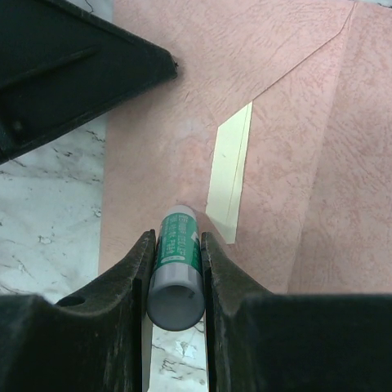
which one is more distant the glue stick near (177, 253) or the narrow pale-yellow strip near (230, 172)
narrow pale-yellow strip
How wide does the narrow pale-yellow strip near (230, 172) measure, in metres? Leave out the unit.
0.016
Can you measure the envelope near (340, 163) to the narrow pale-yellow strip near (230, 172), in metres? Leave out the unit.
0.053
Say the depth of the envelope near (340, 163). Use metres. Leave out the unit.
0.151
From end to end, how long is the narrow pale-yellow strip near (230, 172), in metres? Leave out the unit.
0.061
